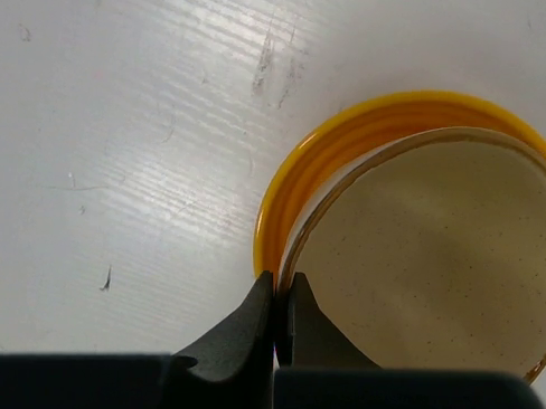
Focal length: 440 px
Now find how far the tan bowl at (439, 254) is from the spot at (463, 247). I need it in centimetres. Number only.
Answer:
0.9
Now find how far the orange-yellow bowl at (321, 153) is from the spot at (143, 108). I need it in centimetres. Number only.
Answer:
9.0
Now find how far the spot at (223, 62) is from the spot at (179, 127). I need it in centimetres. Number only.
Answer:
3.6
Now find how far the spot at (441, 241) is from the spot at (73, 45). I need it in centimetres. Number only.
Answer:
17.7
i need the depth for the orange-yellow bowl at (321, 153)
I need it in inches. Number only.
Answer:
6.7
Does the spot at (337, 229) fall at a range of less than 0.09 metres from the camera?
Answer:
No.
